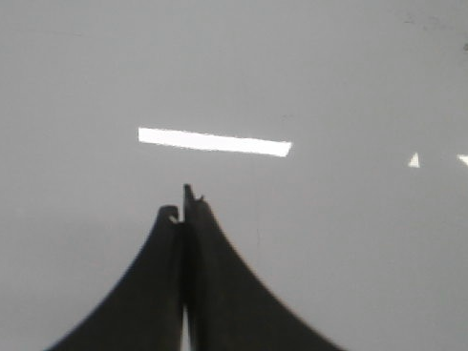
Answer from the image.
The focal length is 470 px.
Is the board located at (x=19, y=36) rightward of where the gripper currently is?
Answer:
Nope.
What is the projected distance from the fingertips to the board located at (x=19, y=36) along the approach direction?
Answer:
282 mm.
